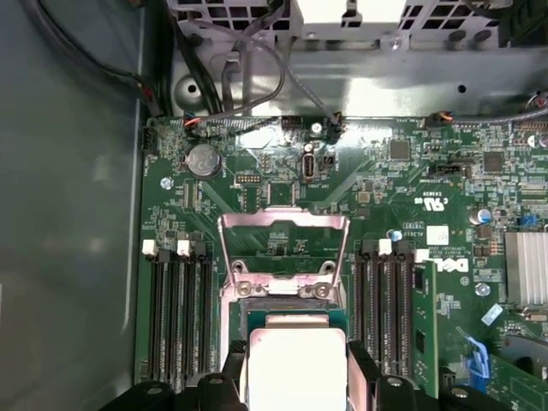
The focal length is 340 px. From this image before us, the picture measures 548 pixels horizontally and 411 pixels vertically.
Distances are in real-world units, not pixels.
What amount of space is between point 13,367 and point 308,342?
11.1 centimetres

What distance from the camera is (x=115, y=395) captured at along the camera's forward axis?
192mm

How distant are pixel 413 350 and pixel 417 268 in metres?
0.05

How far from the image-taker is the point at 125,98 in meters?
0.20

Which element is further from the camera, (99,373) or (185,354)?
(185,354)

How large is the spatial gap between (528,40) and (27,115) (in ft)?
0.74

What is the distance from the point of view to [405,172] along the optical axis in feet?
0.69

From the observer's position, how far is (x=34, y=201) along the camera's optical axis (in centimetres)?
12.7

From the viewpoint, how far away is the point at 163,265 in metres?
0.21

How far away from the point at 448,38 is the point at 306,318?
212 mm

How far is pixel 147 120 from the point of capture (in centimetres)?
21.9

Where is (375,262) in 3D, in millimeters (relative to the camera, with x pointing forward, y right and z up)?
(201, 61, -31)

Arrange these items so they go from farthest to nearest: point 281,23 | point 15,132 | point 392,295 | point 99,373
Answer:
point 281,23 → point 392,295 → point 99,373 → point 15,132

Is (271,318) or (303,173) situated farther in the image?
(303,173)

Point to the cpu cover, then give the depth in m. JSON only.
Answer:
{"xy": [248, 220], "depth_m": 0.159}

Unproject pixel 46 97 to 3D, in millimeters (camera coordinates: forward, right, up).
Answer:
(132, -89, 45)

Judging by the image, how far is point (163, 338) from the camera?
20.5 centimetres

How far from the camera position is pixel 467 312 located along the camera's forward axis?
203 mm
